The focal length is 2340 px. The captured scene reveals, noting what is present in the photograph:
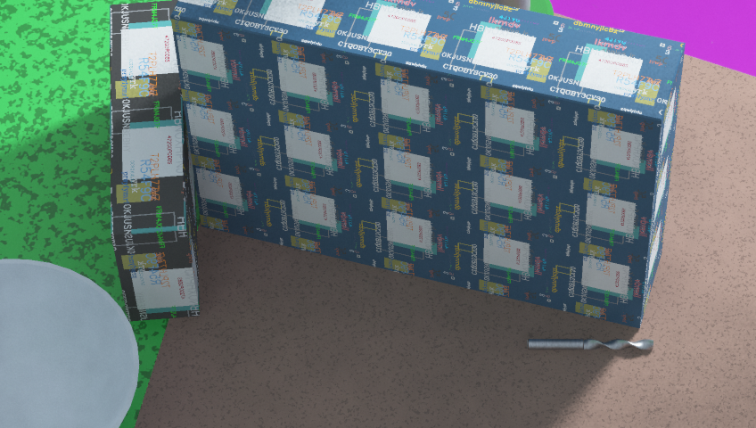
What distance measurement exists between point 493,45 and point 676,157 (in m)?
0.234

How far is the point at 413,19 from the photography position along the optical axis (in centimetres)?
125.5

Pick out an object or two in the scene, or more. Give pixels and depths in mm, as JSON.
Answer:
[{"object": "box", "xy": [151, 167], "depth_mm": 1331}]

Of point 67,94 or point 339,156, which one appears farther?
point 67,94

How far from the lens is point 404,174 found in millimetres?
1310

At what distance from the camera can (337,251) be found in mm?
1389

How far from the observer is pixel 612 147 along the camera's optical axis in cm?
123.6

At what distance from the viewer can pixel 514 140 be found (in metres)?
1.256

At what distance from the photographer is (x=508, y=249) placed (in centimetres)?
133.5

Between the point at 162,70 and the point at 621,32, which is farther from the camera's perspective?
the point at 162,70

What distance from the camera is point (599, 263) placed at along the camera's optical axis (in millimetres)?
1320

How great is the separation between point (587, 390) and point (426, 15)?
0.240 meters

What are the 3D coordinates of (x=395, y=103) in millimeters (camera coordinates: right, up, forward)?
(9, 59, 1263)

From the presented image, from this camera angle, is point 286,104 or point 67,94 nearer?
point 286,104

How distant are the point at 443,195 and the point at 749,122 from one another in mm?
240

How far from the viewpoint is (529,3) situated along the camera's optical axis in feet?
4.756

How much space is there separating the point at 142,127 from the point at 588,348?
0.287 metres

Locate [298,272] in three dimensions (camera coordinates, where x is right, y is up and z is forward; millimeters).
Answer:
(-47, -35, 1390)
